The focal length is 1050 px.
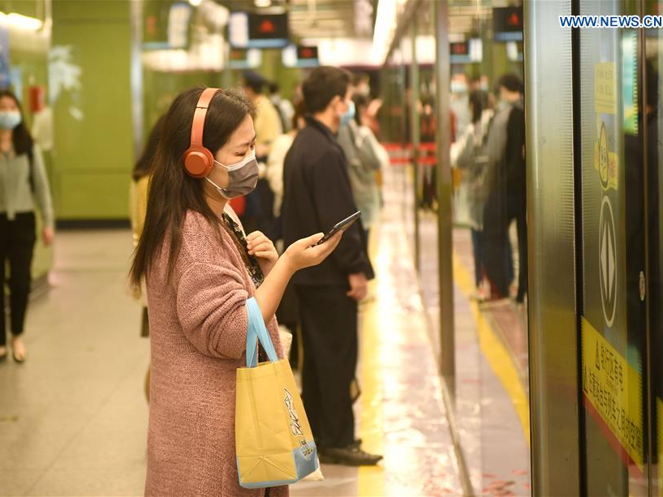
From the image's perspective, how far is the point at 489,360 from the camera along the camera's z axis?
4624 millimetres

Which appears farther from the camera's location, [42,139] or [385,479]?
[42,139]

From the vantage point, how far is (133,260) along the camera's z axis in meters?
2.40

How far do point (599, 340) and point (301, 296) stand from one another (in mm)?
2639

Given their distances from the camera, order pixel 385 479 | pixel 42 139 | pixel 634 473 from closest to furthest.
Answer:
pixel 634 473 < pixel 385 479 < pixel 42 139

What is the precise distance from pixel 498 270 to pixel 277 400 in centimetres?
181

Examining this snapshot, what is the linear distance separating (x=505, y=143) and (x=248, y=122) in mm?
1150

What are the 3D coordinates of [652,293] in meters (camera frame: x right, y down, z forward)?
(0.65, 0.09, 2.12)

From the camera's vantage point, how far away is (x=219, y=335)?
2.22 meters

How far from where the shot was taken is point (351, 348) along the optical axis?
4950 millimetres

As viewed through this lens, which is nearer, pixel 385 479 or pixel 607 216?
pixel 607 216

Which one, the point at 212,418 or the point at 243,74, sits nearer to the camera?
the point at 212,418

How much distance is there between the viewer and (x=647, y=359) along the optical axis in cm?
215

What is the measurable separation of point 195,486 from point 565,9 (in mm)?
1303

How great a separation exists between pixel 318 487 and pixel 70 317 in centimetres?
484

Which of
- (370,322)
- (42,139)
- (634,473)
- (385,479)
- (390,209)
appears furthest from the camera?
(390,209)

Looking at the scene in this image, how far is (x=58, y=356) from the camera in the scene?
741cm

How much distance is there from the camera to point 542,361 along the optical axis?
2.34m

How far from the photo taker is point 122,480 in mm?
4764

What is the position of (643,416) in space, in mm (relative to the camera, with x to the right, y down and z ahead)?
(640, 344, 2159)

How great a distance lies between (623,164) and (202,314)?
938 mm

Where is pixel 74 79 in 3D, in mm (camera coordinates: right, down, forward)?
(-3905, -2574, 15916)

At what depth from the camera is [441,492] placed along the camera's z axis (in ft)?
14.8
